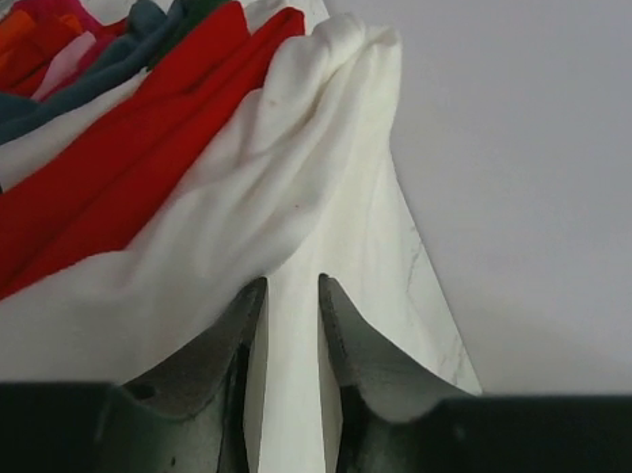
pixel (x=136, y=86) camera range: 15.6 centimetres
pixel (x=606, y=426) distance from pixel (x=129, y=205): 12.3 centimetres
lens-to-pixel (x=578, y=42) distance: 40.8 centimetres
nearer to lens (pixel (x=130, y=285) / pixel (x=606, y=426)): pixel (x=606, y=426)
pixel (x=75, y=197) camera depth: 13.1 centimetres
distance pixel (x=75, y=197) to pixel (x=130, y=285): 2.7 centimetres
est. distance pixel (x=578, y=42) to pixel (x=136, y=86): 37.4 centimetres
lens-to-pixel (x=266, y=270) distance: 14.9 centimetres
